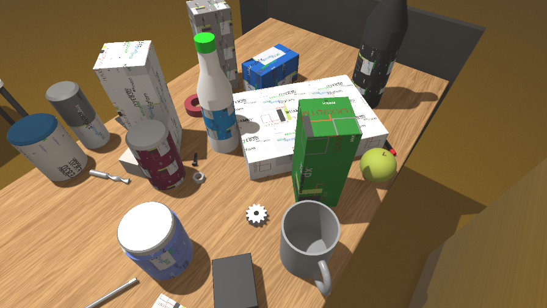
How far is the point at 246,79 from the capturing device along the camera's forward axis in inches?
26.46

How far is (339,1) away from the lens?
768mm

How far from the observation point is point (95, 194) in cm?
51.6

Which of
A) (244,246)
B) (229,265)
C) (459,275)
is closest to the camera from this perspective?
(229,265)

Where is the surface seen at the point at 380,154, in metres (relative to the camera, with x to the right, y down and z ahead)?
(0.187, 0.002, 0.500)

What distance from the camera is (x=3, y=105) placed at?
73.84 inches

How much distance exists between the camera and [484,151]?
1644 millimetres

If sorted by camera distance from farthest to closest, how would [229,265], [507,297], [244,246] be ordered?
[507,297] → [244,246] → [229,265]

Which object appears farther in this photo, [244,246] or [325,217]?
[244,246]

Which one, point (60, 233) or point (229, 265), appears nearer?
point (229, 265)

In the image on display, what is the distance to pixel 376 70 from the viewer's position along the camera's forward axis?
1.900ft

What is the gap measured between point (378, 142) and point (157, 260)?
1.417 ft

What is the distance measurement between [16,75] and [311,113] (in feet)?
8.61

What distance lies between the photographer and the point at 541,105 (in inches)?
74.75

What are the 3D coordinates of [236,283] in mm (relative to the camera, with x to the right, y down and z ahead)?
(-49, 173, 379)

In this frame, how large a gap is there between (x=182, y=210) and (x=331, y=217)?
0.26 metres

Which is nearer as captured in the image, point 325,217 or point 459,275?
point 325,217

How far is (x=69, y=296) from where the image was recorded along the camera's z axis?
0.41 m

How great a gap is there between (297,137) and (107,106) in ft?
6.08

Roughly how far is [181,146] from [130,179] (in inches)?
4.40

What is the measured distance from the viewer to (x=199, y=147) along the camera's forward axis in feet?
1.92

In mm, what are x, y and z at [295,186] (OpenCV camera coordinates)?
(38, 56, 498)

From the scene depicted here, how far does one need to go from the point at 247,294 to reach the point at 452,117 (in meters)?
1.92
